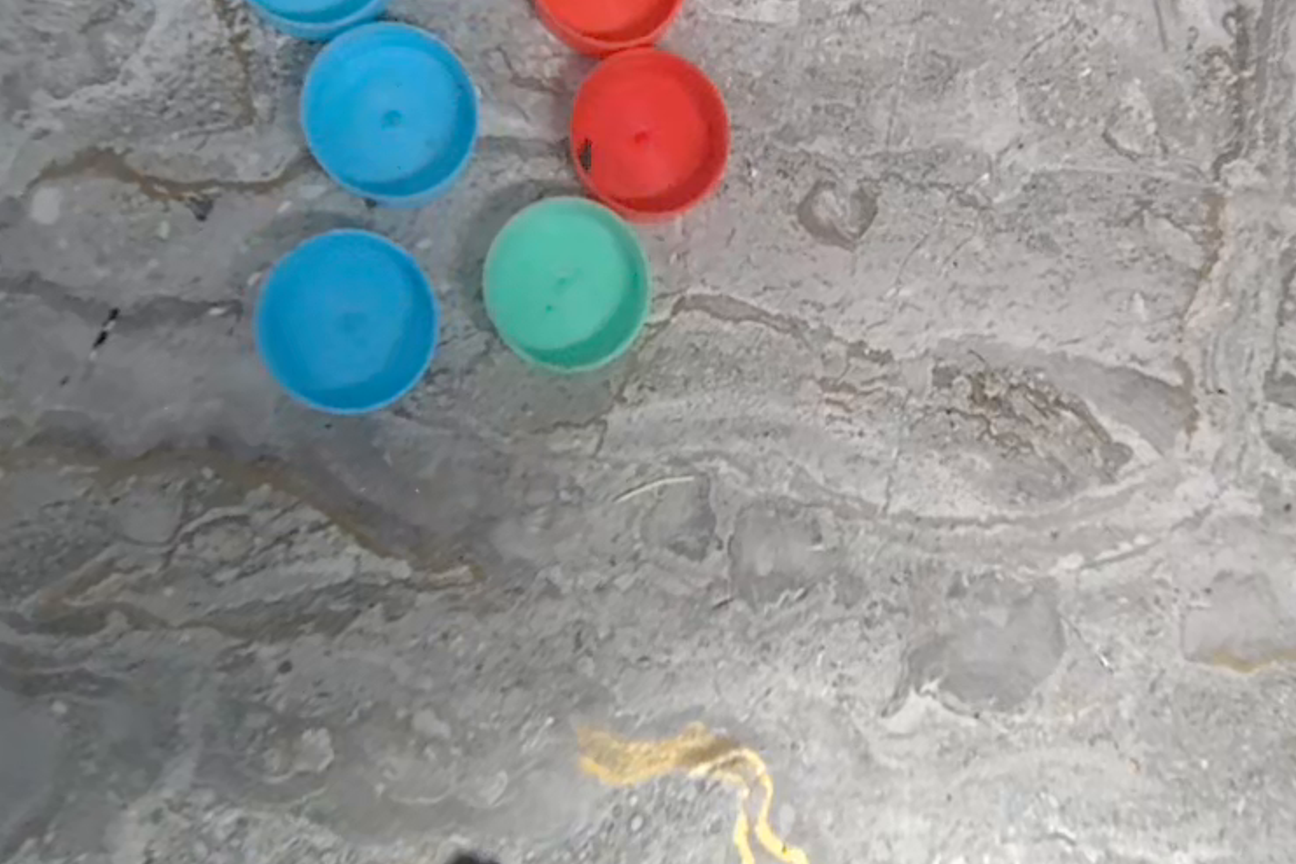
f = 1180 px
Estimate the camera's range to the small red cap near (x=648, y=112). 19.6 cm
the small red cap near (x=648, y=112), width 2.6 cm
